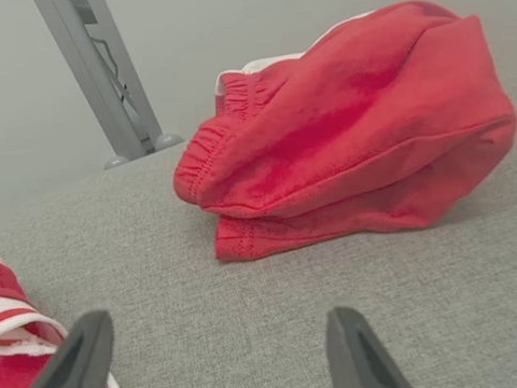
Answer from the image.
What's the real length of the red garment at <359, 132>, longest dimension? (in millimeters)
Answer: 128 millimeters
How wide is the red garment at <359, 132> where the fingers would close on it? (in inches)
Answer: 3 inches
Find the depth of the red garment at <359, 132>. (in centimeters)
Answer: 21 centimeters
